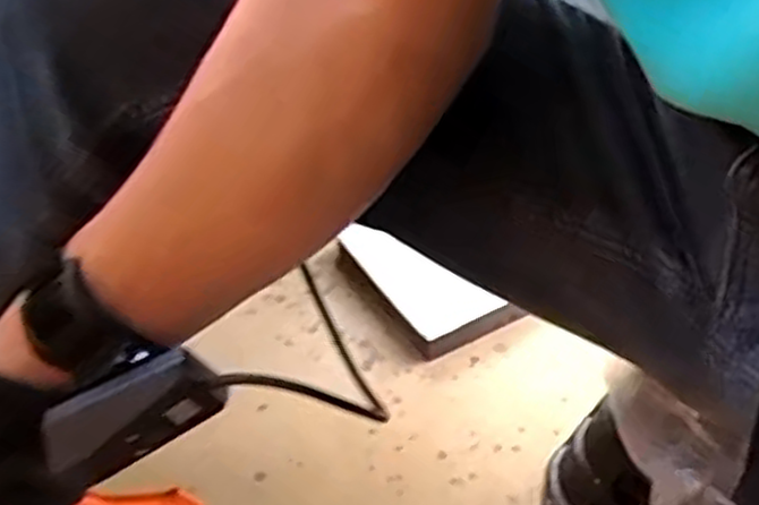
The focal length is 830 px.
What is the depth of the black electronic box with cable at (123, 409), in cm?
34.6
